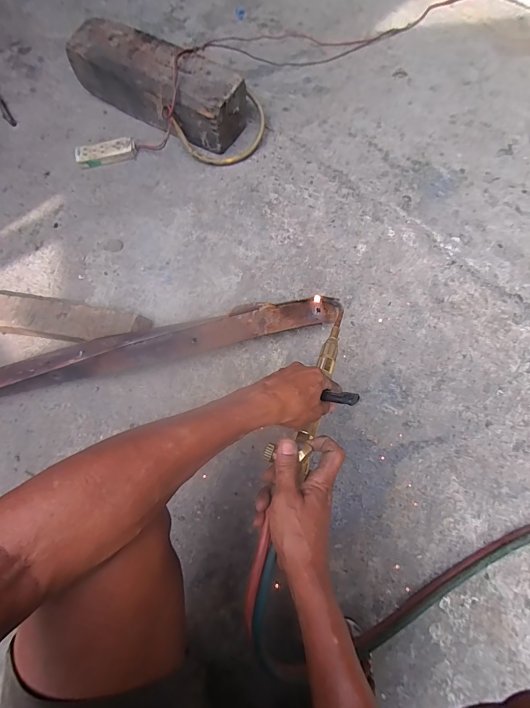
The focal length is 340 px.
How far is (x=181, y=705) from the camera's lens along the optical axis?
0.304 metres

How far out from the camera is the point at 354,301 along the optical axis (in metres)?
0.682

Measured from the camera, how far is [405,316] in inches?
26.30

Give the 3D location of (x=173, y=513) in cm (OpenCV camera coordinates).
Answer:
(-15.2, 26.5, 56.9)

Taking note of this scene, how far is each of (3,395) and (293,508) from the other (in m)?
0.587

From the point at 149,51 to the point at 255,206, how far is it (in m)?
0.416

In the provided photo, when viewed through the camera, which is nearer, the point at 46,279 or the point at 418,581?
the point at 418,581

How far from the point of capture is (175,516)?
56.7cm

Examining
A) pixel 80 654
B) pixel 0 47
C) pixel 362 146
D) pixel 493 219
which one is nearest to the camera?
pixel 80 654

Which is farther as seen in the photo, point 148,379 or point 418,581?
point 148,379

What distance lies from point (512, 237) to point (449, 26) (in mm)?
657

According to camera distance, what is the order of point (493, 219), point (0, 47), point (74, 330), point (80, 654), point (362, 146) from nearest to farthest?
point (80, 654) < point (74, 330) < point (493, 219) < point (362, 146) < point (0, 47)

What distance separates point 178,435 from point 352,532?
40.3cm

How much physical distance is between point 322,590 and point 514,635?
1.379 ft

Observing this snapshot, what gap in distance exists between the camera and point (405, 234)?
723 millimetres

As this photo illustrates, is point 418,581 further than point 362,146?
No

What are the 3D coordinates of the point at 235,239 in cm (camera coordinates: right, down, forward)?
(-6.3, -24.7, 73.9)

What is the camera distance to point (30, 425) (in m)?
0.622

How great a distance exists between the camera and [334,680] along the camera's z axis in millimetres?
275

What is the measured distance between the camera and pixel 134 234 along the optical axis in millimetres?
754

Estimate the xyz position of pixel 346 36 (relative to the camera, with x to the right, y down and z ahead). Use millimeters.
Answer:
(219, -848, 915)

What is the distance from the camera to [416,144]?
796mm

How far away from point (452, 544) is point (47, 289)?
89.1 cm
